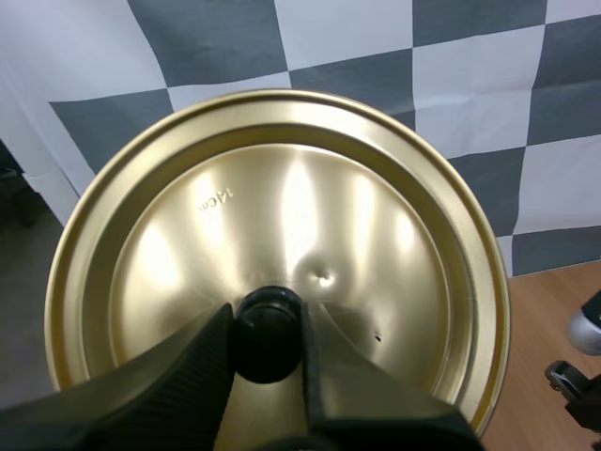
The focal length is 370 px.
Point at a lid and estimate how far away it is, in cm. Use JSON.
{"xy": [307, 193], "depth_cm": 15.4}
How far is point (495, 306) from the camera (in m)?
0.14
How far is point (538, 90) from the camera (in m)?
0.47
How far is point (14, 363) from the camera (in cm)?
158.3
